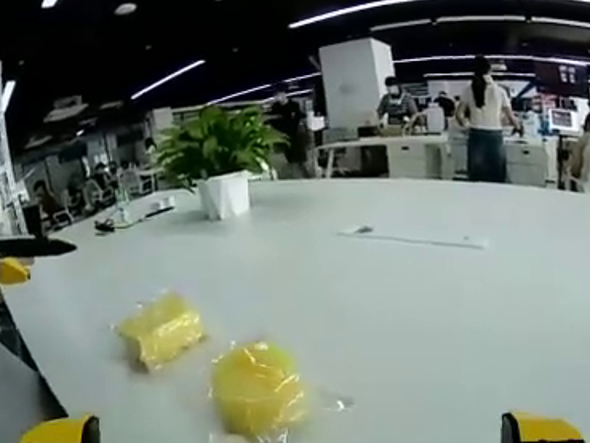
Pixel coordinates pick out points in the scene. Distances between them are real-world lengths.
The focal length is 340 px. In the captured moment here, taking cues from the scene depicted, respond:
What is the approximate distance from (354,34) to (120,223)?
4.993 meters

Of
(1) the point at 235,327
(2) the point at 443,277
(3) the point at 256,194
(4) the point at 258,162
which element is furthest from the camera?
(3) the point at 256,194

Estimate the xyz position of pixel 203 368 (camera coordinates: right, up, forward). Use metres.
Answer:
(-0.097, -0.151, 0.319)

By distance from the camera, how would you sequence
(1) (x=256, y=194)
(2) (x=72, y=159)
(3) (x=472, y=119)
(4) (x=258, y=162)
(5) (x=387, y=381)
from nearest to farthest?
1. (5) (x=387, y=381)
2. (4) (x=258, y=162)
3. (1) (x=256, y=194)
4. (3) (x=472, y=119)
5. (2) (x=72, y=159)

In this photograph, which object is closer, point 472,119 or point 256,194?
point 256,194

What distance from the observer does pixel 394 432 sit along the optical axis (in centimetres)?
20.9

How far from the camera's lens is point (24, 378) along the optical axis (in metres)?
0.306

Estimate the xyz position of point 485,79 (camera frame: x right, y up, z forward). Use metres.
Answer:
(1.505, 1.216, 2.248)

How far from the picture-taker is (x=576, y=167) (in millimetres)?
1788

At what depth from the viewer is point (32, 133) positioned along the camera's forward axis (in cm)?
438.4

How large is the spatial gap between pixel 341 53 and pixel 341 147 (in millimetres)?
2357

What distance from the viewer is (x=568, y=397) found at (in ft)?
0.617

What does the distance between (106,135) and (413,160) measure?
203.59 inches

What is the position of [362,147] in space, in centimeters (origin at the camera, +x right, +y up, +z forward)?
(77.1, 87.1, 382.1)

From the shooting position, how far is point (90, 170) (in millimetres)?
5153

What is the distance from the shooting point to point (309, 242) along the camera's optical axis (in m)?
0.681

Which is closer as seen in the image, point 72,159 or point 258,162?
point 258,162

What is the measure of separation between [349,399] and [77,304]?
0.540 metres

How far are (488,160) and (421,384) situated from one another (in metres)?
2.676

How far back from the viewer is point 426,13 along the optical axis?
12.997 feet

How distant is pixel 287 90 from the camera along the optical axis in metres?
5.838

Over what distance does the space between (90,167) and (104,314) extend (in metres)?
5.841

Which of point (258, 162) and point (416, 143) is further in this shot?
point (416, 143)
